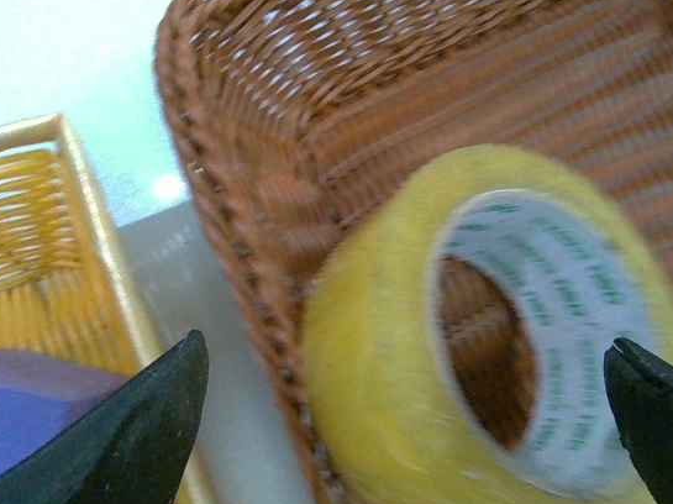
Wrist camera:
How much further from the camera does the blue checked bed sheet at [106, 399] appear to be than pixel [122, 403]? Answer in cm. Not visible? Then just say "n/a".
n/a
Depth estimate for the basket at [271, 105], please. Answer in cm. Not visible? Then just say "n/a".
Depth: 21.6 centimetres.
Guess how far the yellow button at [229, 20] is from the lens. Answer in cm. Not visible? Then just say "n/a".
n/a
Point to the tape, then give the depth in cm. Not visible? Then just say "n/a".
[376, 371], 12.5 centimetres
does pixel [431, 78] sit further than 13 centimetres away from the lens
yes
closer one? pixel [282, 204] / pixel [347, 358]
It's pixel [347, 358].
